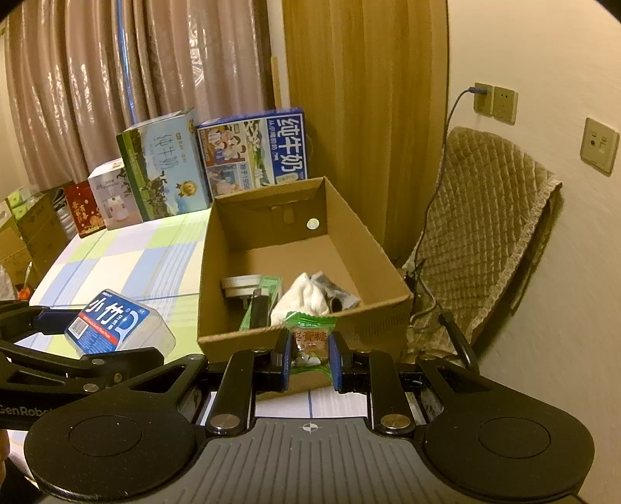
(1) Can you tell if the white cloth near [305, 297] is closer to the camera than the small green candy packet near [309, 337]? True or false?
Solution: False.
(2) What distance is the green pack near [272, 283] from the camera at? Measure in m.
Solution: 0.411
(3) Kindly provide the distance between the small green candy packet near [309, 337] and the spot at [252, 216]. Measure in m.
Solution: 0.432
